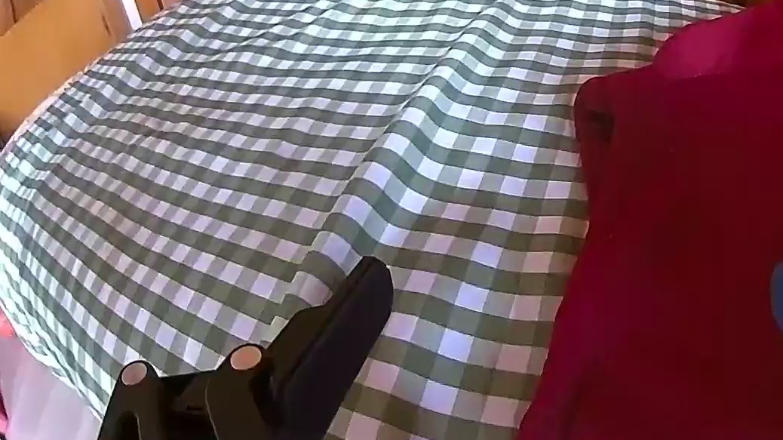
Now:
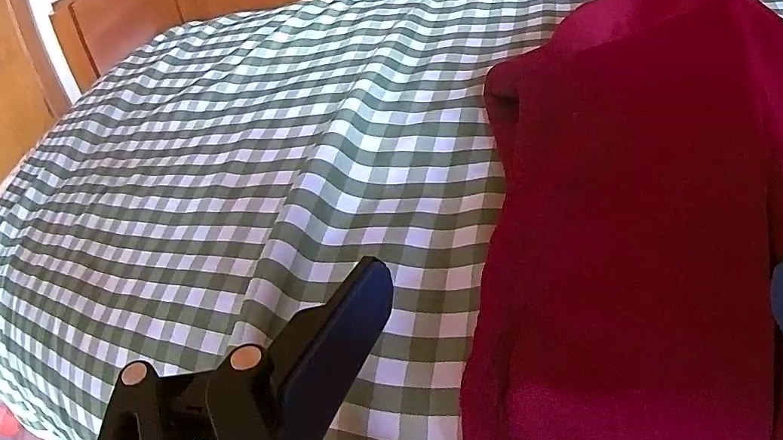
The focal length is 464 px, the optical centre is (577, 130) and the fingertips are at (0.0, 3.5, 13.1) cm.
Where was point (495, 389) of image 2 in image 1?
[556, 438]
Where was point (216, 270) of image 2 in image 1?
[258, 248]
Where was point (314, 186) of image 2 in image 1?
[378, 178]
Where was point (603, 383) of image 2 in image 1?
out of view
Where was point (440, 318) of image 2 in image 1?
[500, 348]
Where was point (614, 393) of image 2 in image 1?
out of view
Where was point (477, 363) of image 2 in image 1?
[540, 408]
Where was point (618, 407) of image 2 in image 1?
out of view
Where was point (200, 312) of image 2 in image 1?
[234, 291]
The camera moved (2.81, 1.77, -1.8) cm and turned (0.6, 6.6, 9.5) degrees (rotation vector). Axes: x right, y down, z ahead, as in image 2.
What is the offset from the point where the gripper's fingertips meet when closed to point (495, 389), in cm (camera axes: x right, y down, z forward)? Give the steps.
Match in image 1: (556, 438)
Lens distortion: too large to triangulate
Estimated depth: about 16.8 cm
Right of the camera: about -3.3 cm
Down from the camera: about 10.7 cm
From the fingertips = (right, down, depth) - fingertips = (-3.3, 10.7, 16.8) - (0.0, 3.5, 13.1) = (-3.3, 7.2, 3.7) cm
Between the fingers? no
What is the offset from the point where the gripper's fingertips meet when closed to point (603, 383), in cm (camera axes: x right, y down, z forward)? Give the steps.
Match in image 1: out of view, so can't triangulate
Estimated depth: about 16.4 cm
Right of the camera: about 1.0 cm
Down from the camera: about 10.0 cm
From the fingertips = (right, down, depth) - fingertips = (1.0, 10.0, 16.4) - (0.0, 3.5, 13.1) = (1.0, 6.5, 3.3) cm
Between the fingers? no
